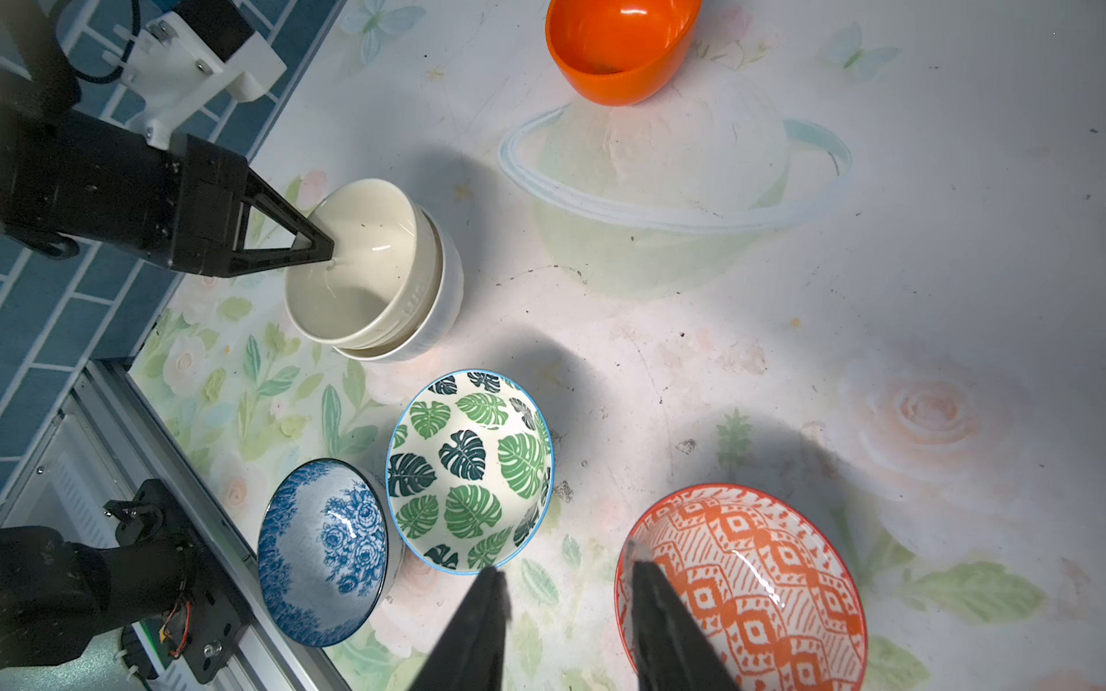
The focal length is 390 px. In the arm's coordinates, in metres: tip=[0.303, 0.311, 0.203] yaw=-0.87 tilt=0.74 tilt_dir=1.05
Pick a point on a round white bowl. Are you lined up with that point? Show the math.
Round white bowl: at (447, 300)
Going straight down, the gripper lands at: (639, 495)
Error right in the picture: about -0.126 m
Error up in the picture: about 0.126 m
Picture right, in the arm's axes = (cos(yaw), sin(yaw)) = (cos(-0.87), sin(-0.87)) = (0.645, -0.764)
Picture up, in the arm's axes = (-sin(yaw), cos(yaw)) = (0.764, 0.645)
Move = error right * picture right + error up * picture up = -0.126 * (0.645, -0.764) + 0.126 * (0.764, 0.645) = (0.015, 0.178) m
Target = tip + move = (0.303, 0.311) + (0.015, 0.178) = (0.318, 0.489) m
Distance to move = sqrt(0.015^2 + 0.178^2) = 0.179 m
Lined up (within 0.02 m)? 0.179 >= 0.02, so no
